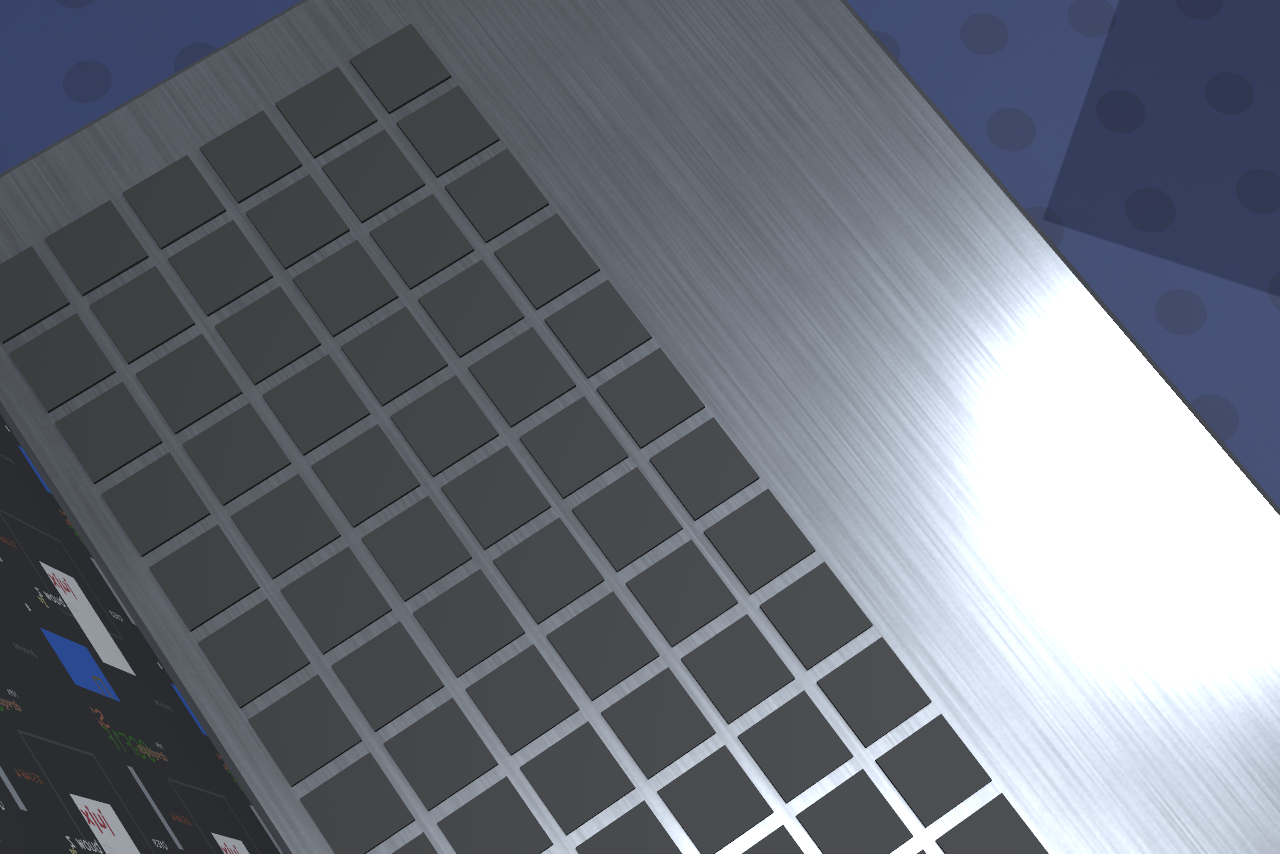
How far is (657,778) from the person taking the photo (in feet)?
1.488

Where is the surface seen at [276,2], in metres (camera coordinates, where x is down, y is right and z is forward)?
(-0.096, -0.082, 0.534)

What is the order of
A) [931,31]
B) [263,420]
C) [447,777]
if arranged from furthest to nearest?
[931,31] > [263,420] > [447,777]

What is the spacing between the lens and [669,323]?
490 millimetres

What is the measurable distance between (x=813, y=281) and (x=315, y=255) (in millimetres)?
105

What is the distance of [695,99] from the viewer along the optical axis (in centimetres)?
51.0

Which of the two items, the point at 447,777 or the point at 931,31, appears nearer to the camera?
the point at 447,777

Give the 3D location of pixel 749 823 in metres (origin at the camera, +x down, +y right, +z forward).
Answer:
(0.076, 0.021, 0.449)

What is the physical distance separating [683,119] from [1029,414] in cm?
9.9

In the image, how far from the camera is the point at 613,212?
500mm

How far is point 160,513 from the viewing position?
1.553 ft

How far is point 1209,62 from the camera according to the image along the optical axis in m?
0.527

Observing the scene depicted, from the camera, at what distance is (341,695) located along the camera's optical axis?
0.460 metres

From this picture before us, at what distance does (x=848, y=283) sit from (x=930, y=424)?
3.6 centimetres

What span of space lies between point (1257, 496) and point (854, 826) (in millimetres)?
107

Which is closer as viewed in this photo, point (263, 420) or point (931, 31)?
point (263, 420)

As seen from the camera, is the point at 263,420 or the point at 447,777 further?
the point at 263,420

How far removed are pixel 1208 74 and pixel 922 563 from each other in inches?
5.48

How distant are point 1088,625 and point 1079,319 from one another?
0.067 m

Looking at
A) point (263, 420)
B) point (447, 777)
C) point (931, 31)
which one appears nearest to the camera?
point (447, 777)

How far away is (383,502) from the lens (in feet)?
1.555

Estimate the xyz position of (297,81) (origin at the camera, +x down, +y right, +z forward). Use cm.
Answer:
(-7.5, -7.4, 51.2)

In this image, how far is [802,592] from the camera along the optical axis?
467 millimetres
